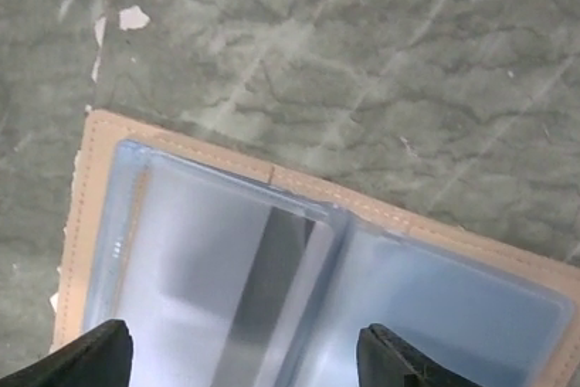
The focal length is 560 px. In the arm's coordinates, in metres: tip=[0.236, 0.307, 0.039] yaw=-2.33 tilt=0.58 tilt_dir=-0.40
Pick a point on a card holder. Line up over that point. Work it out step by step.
Card holder: pixel (246, 268)
Spot straight below the gripper: (276, 290)
Offset right in the picture ~ -0.010 m
Offset up in the picture ~ 0.007 m
Picture right, in the arm's axes = (cos(yaw), sin(yaw)) = (cos(-2.33), sin(-2.33)) = (-0.688, -0.725)
Picture up, in the arm's axes = (-sin(yaw), cos(yaw)) = (0.725, -0.688)
Move = offset right * picture right + offset up * picture up = -0.010 * (-0.688, -0.725) + 0.007 * (0.725, -0.688) = (0.012, 0.002) m
Target = tip + move = (0.236, 0.307) + (0.012, 0.002) = (0.248, 0.309) m
Distance to move = sqrt(0.012**2 + 0.002**2) = 0.012 m
Lined up before the move (within 0.02 m)? 0.012 < 0.02, so yes
